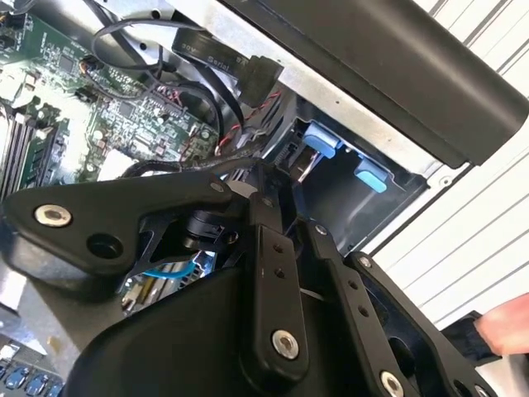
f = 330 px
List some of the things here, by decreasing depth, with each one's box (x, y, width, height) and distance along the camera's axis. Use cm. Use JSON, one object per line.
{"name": "green circuit board", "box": [0, 15, 217, 169], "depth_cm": 30.5}
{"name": "black cable", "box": [84, 46, 79, 55], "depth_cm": 28.1}
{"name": "black cable", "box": [147, 71, 78, 68], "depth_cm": 27.5}
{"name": "black cable", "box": [83, 0, 63, 65], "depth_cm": 26.5}
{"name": "blue cable", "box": [143, 261, 52, 19], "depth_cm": 25.6}
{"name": "black cable", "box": [90, 18, 113, 53], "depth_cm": 18.7}
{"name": "blue plastic latch", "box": [355, 159, 33, 35], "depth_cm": 15.3}
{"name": "blue plastic latch", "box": [303, 122, 38, 37], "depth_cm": 14.8}

